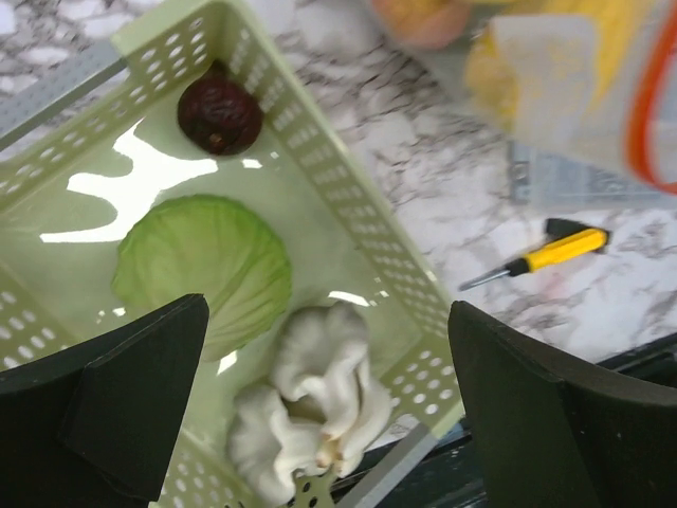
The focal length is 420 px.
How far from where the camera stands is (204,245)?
0.716 ft

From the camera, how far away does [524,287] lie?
38.8cm

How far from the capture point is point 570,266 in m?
0.404

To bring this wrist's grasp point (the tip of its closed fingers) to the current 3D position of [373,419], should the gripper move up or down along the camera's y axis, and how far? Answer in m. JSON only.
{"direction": "down", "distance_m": 0.084}

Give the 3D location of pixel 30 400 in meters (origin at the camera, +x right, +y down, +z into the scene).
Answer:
(-0.050, 0.023, 0.066)

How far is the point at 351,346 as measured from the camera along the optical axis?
267 mm

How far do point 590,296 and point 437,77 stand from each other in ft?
0.876

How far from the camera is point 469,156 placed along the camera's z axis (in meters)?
0.355

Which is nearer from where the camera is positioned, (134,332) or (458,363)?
(134,332)

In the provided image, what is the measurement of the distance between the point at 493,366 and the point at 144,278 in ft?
0.568

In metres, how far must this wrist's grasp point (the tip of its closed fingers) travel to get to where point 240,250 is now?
0.098

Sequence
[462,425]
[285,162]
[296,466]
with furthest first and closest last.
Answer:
[462,425] → [285,162] → [296,466]

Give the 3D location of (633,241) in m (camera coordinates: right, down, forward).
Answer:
(0.304, -0.018, 0.427)

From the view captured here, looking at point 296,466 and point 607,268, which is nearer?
point 296,466

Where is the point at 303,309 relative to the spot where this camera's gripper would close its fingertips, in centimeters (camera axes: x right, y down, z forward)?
(-2.3, 1.9, 16.4)

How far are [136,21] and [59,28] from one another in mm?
106

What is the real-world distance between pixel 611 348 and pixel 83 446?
492 millimetres

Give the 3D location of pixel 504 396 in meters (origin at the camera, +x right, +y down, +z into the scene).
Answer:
(0.038, 0.032, 0.097)

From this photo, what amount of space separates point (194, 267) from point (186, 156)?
0.106 m

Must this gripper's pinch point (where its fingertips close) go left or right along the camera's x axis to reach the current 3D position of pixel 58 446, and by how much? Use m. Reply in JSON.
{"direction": "left", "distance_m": 0.044}

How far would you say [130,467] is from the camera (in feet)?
0.319

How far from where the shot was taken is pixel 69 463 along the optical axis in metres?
0.076

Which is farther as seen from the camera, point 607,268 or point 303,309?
point 607,268

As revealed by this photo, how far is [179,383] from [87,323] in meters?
0.191

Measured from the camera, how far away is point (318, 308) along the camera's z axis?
12.07 inches

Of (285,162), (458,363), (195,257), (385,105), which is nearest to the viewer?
(458,363)

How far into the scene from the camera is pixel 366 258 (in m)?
0.332
